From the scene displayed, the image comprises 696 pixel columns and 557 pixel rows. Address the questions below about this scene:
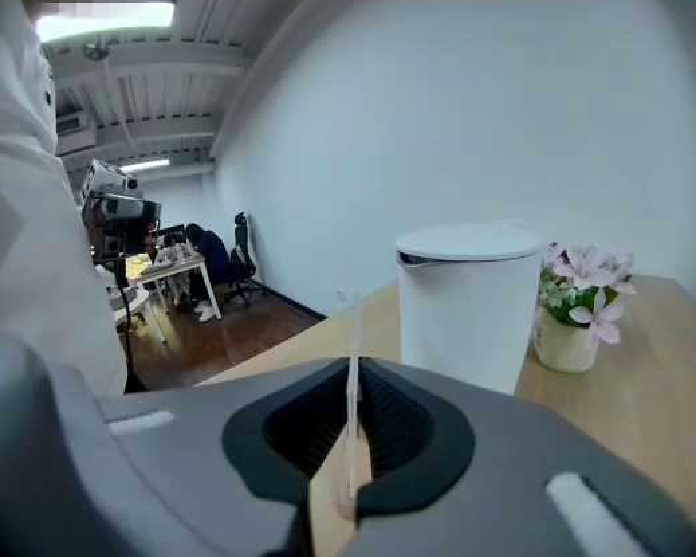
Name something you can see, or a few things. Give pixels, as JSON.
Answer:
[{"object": "card", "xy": [354, 361]}]

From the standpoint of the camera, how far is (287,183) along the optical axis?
1597 mm

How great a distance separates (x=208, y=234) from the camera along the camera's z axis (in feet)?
7.368

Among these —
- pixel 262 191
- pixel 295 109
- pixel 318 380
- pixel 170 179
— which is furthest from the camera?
pixel 170 179

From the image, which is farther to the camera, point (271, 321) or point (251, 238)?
point (251, 238)

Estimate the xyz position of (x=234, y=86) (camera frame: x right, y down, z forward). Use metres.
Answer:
(-1.658, -2.669, 1.926)

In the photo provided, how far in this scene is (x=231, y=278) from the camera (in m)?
2.539

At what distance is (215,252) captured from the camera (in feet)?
7.577

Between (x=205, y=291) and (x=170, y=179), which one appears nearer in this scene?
(x=205, y=291)

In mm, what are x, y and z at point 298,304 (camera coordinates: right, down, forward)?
(-555, 289, 2241)

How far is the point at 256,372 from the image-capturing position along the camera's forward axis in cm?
35.2

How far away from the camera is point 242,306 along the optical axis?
2585 mm

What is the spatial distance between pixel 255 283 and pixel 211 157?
9.768ft

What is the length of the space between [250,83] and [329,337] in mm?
2866

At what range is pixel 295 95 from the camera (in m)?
1.171

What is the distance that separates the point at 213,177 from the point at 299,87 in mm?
3595

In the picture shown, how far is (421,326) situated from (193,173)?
5.399m

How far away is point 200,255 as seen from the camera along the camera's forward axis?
2.117 m
